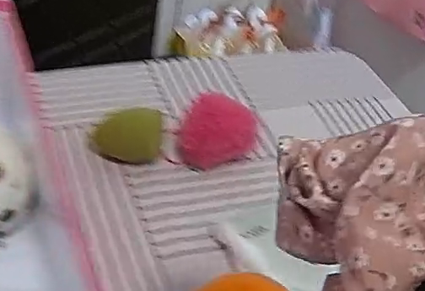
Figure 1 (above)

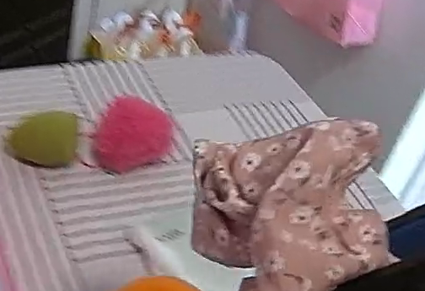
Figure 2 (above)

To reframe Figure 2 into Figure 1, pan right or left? Left
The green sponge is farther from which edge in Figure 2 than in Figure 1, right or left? Right
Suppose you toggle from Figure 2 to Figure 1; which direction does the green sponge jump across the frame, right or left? Right
